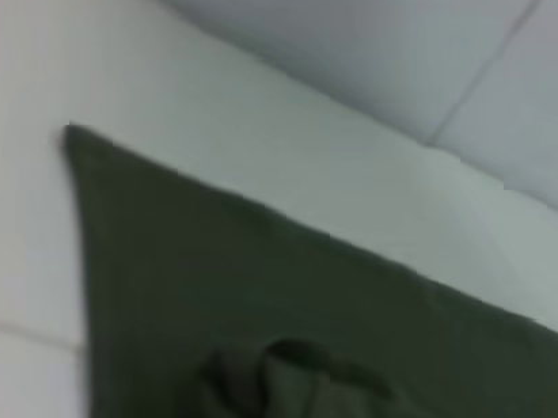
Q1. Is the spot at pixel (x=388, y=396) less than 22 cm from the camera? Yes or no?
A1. No

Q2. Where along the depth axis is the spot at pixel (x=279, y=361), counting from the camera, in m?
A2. 0.383 m

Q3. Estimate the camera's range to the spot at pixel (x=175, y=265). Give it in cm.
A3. 41.9 cm

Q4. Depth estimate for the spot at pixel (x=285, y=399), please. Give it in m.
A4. 0.363 m

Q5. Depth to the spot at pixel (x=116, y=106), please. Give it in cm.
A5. 55.9 cm

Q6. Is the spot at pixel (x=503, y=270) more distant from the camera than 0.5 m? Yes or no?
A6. Yes

